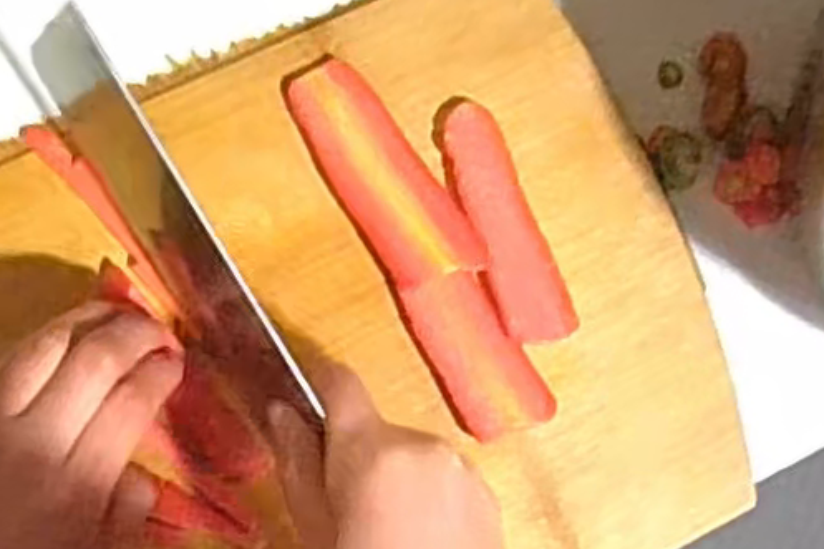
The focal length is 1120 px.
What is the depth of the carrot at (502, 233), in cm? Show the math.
Endpoints: (450, 102), (551, 343)
True size ≈ 11.3 cm
Apparent size = √((551 − 450)² + (343 − 102)²) = 261 px
Distance = focal length × true size ÷ apparent size = 1120 × 11.3 ÷ 261 = 48.5 cm
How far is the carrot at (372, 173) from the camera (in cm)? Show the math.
Endpoints: (306, 67), (444, 274)
True size ≈ 10.4 cm
Apparent size = √((444 − 306)² + (274 − 67)²) = 249 px
Distance = focal length × true size ÷ apparent size = 1120 × 10.4 ÷ 249 = 46.8 cm
